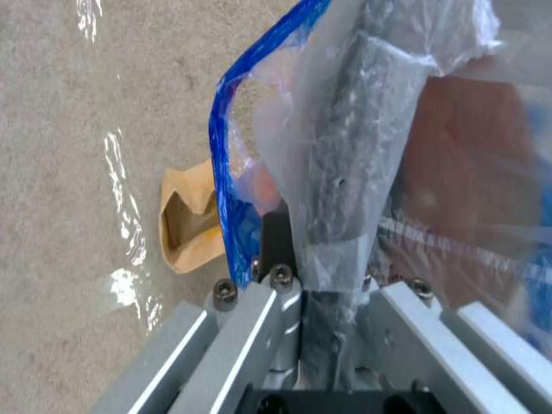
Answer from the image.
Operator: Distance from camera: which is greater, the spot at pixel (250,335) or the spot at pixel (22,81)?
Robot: the spot at pixel (22,81)
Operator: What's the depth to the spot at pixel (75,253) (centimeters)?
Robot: 39.4 centimetres
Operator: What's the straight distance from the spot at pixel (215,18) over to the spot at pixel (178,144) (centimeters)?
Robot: 17.4 centimetres
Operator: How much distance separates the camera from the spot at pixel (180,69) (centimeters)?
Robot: 44.8 centimetres
